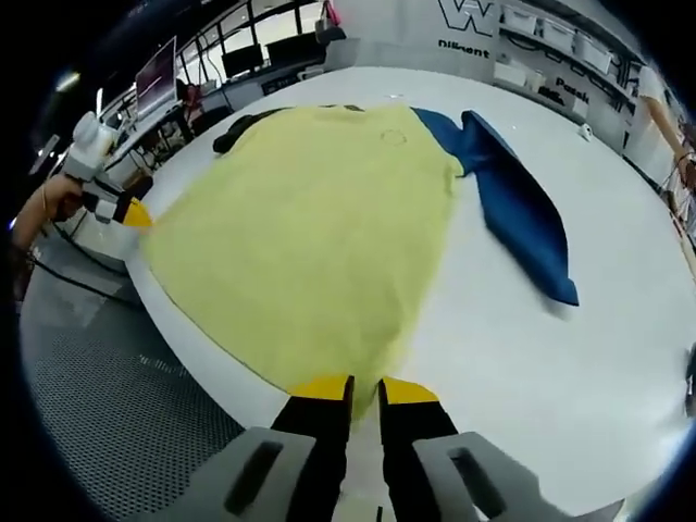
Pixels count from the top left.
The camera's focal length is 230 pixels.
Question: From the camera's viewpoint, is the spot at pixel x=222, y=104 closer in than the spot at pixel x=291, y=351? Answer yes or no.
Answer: No.

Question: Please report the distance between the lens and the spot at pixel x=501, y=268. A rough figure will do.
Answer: That's 6 inches.

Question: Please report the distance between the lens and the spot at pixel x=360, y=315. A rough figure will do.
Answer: 6 inches from the camera.

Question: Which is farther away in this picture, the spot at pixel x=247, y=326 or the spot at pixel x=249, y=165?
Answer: It's the spot at pixel x=249, y=165.

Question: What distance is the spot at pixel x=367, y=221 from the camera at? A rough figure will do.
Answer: 7 inches.

